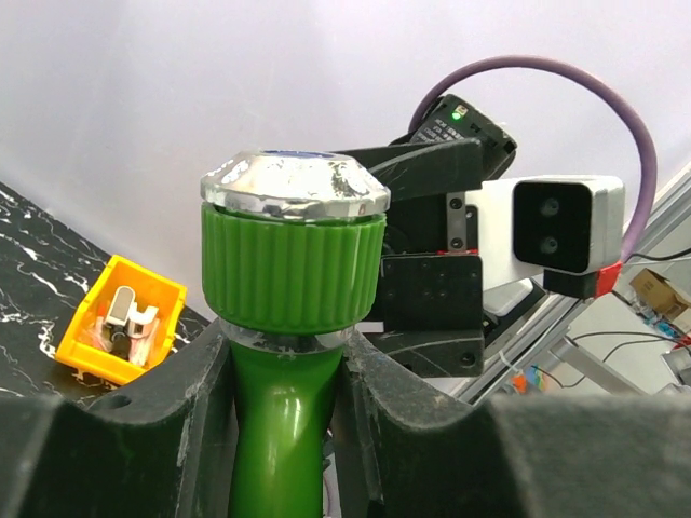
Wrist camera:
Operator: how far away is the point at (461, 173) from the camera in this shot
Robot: around 8.3 inches
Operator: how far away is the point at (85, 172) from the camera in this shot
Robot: around 30.0 inches
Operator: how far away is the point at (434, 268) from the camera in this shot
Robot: around 9.3 inches
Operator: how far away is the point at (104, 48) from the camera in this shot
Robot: around 27.2 inches
